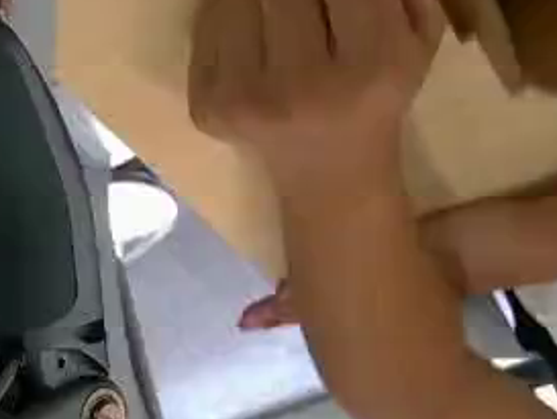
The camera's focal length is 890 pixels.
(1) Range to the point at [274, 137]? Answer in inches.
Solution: Looks like 13.6 inches.
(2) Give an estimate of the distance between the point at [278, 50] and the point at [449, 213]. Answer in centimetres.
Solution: Approximately 26.4 centimetres.
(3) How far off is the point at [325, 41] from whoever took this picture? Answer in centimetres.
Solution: Looks like 32.8 centimetres.
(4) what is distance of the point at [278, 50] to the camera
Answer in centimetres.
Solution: I'd estimate 32.9 centimetres.
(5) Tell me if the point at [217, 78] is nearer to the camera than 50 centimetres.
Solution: yes
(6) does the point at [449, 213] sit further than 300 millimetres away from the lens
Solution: yes
